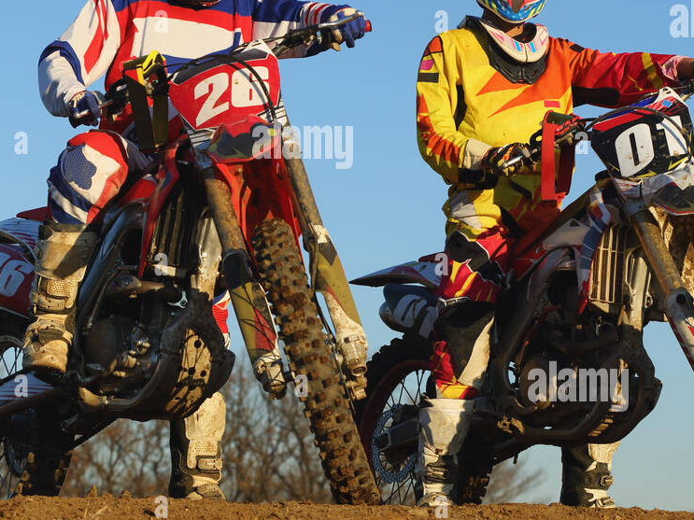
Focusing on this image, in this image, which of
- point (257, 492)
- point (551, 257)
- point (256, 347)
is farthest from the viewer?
point (257, 492)

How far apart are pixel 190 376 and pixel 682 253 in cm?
264

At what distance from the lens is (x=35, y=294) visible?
7.77 m

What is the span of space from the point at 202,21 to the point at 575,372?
116 inches

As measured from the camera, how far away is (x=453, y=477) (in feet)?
26.3

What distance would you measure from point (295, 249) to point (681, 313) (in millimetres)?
1911

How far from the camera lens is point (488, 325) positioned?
8.17 meters

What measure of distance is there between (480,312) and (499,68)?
5.09 feet

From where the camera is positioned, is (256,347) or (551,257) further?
(551,257)

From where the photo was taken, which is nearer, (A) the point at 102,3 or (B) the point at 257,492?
(A) the point at 102,3

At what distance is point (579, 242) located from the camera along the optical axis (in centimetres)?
773

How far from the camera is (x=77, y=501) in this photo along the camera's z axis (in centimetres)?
665

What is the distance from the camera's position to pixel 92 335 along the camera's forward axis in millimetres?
7730

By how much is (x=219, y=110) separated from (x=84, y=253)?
1.12 meters

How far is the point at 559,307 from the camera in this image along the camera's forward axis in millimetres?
7875

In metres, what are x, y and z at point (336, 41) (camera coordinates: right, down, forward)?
(-0.06, -1.20, 7.79)

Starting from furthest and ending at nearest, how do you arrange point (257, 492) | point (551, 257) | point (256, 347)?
point (257, 492) > point (551, 257) > point (256, 347)

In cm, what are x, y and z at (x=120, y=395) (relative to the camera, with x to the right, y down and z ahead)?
(-121, 72, 761)

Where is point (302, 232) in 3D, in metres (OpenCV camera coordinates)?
(-0.22, -0.13, 6.98)

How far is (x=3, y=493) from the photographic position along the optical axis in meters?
8.85

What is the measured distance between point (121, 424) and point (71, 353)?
3150 cm

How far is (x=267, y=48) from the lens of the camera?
7.63 meters

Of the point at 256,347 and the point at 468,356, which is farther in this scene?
the point at 468,356
